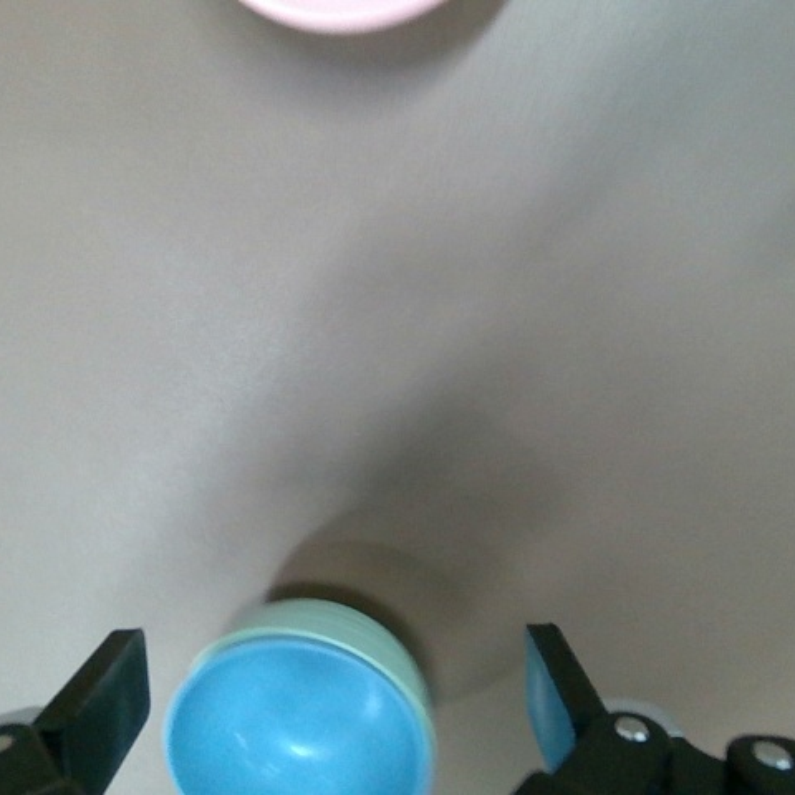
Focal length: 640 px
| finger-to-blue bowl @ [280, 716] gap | 18 centimeters |
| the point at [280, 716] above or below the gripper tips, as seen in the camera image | below |
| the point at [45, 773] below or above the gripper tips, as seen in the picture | below |
